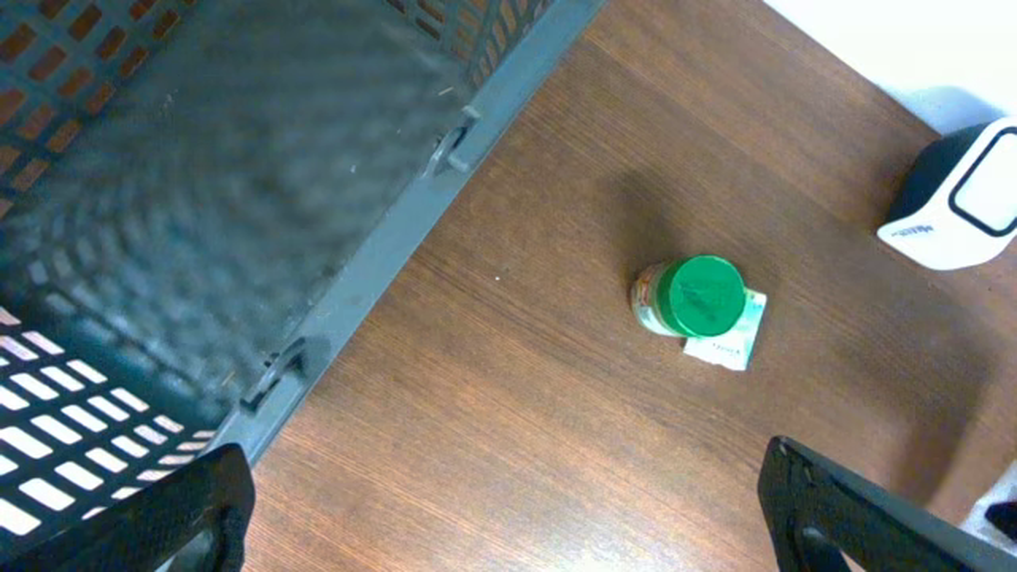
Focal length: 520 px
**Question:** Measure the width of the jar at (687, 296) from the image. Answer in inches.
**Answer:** The jar at (687, 296): about 2.4 in.

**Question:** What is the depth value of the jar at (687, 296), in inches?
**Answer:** About 16.0 in from the camera.

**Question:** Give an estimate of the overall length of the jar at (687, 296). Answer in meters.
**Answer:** Estimated 0.095 m.

